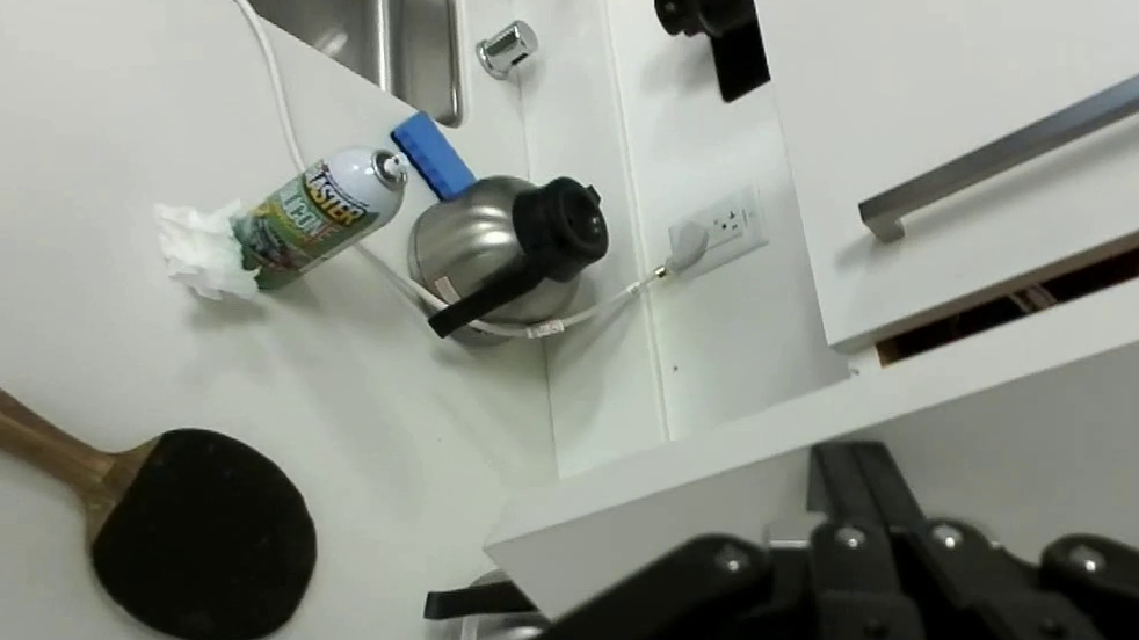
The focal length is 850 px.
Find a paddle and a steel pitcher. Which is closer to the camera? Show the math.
Paddle: pixel (204, 536), depth ≈ 64.2 cm
Steel pitcher: pixel (465, 241), depth ≈ 85.9 cm
Compare the depths: 64.2 < 85.9
Answer: paddle
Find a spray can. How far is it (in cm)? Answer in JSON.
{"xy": [320, 212], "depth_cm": 67.4}
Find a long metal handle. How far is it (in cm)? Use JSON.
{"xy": [1103, 107], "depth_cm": 40.7}
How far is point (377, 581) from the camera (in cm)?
76.2
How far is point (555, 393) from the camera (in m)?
1.034
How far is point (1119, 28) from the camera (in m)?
0.433
